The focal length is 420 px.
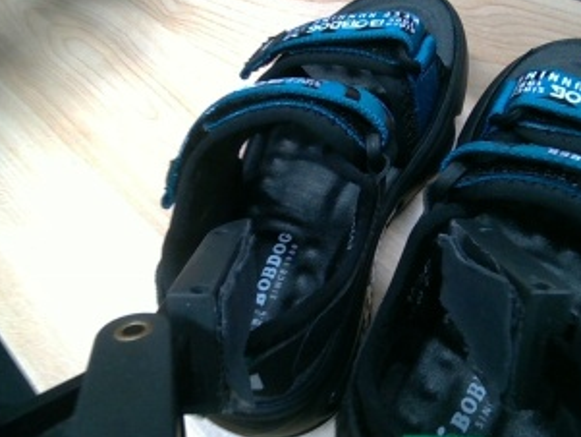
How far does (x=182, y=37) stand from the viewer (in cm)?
25.3

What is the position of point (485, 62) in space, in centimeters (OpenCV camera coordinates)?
(9.6, -7.6, 20.0)

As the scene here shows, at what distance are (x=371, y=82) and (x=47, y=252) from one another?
0.174 m

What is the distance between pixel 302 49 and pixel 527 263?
11.3cm

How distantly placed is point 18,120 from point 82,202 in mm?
80

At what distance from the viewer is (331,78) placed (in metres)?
0.152

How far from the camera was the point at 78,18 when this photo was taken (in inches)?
11.13

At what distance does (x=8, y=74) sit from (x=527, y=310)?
317mm

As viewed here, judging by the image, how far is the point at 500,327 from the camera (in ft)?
0.244

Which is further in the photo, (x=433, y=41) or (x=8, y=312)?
(x=8, y=312)

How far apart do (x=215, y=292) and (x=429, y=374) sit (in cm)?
7.7

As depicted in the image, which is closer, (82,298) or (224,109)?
(224,109)

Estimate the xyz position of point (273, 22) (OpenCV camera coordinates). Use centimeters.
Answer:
(-0.9, -11.3, 24.2)

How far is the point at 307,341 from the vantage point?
4.11 inches

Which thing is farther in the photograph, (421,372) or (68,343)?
(68,343)

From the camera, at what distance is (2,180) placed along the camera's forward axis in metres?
0.238

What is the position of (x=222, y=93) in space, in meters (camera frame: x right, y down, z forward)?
(-0.036, -0.067, 0.228)

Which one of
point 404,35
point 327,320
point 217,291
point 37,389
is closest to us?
point 217,291

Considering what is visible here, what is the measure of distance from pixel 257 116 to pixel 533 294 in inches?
3.04

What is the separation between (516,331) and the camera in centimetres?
7.0

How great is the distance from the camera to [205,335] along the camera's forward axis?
0.070 m

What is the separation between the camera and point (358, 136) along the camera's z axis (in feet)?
0.337

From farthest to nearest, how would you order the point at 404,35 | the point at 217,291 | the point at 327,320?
the point at 404,35, the point at 327,320, the point at 217,291
